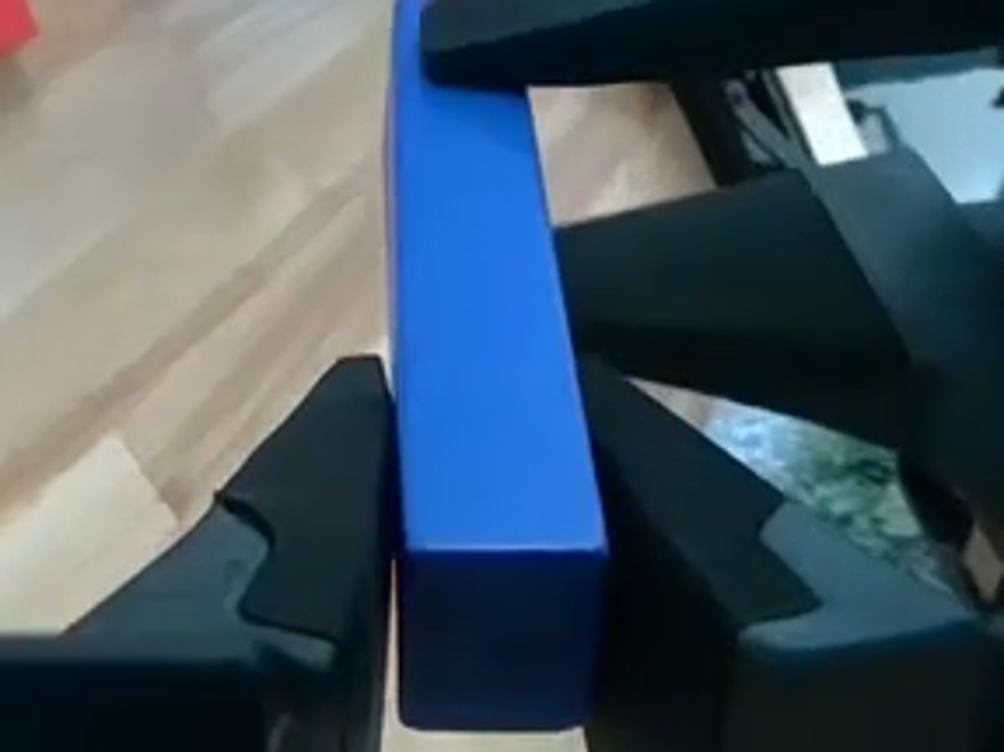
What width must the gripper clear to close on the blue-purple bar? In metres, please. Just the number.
0.015

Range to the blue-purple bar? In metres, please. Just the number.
0.097

